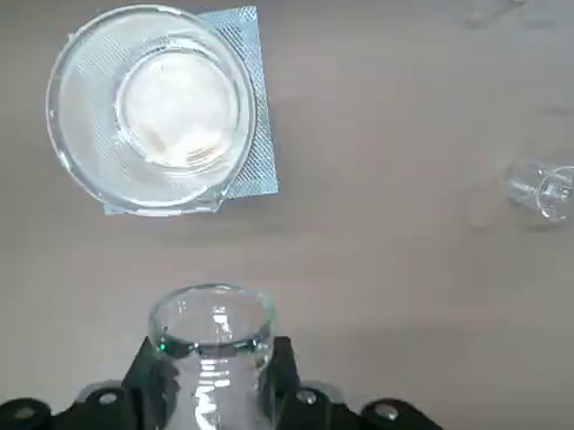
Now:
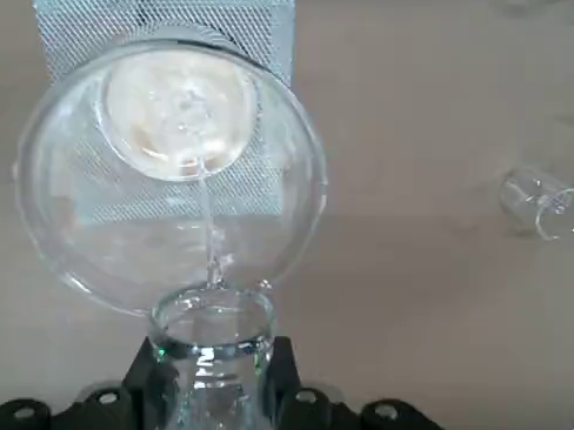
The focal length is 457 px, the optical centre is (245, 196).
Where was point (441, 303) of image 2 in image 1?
[472, 308]
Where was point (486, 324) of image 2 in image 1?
[527, 330]
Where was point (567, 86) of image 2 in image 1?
[541, 81]
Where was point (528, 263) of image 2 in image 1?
[554, 259]
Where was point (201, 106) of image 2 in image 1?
[196, 104]
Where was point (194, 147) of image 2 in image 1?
[194, 138]
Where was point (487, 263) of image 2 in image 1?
[510, 261]
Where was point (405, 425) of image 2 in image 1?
on the gripper
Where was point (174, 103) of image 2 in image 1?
[175, 105]
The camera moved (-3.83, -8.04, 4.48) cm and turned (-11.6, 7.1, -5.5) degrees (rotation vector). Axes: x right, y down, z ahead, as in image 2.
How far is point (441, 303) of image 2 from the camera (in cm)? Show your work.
In image 1: (472, 308)
Lens distortion: small
Without the rotation = (472, 308) rotated by (11.6, -7.1, 5.5) degrees = (393, 227)
Shift in y = 227 - 303 = -76 px
Pixels from centre = 227 - 196 = 31 px
Depth = (focal length · move down - pixels from centre · move ahead) / shift = (457 · (-8.04) - 31 · 4.48) / (-76) = (-3674.28 - 138.88) / (-76) = -3813.16 / (-76) = 50.2 cm
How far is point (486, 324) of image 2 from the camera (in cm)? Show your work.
In image 1: (527, 330)
Lens distortion: small
Without the rotation = (527, 330) rotated by (11.6, -7.1, 5.5) degrees = (436, 250)
Shift in y = 250 - 324 = -74 px
Pixels from centre = 250 - 196 = 54 px
Depth = (focal length · move down - pixels from centre · move ahead) / shift = (457 · (-8.04) - 54 · 4.48) / (-74) = (-3674.28 - 241.92) / (-74) = -3916.2 / (-74) = 52.9 cm
